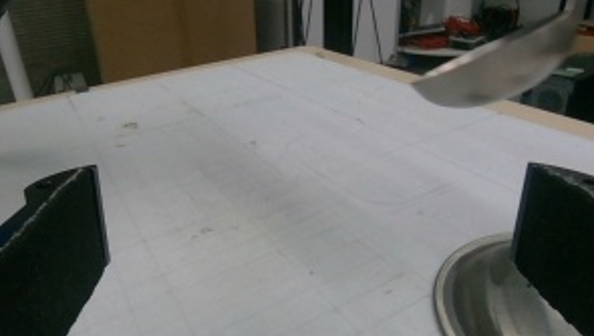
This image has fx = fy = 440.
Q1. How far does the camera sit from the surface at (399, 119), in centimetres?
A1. Measured from the camera, the surface at (399, 119) is 46.9 centimetres away.

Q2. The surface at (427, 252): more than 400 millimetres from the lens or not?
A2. nope

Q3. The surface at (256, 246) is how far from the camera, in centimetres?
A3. The surface at (256, 246) is at a depth of 28.0 centimetres.

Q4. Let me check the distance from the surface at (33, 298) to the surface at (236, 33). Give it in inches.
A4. The 3D distance between the surface at (33, 298) and the surface at (236, 33) comes to 87.8 inches.

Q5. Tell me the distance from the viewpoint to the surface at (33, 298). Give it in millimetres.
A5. The surface at (33, 298) is at a depth of 65 millimetres.

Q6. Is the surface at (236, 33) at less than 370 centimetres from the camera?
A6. yep

